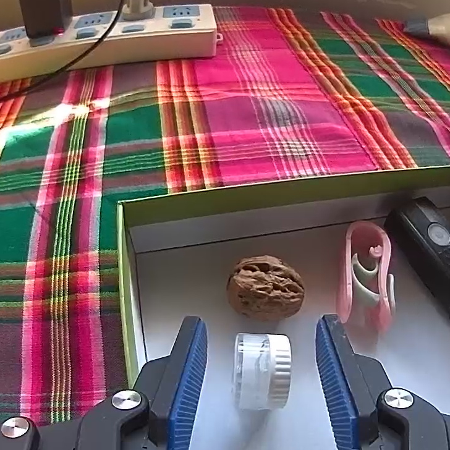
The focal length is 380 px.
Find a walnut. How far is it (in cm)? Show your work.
Pixel: (264, 287)
Opposite edges: (227, 288), (303, 288)
Size in the image = 303 − 227 = 76 px
True size ≈ 3.0 cm
Depth = focal length × true size ÷ size in the image = 380 × 3.0 ÷ 76 = 15.0 cm
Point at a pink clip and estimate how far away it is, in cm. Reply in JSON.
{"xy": [364, 279], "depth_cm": 15.9}
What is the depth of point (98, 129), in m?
0.225
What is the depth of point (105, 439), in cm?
6.3
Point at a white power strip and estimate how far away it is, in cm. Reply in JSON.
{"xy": [178, 30], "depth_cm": 27.5}
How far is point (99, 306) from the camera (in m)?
0.152
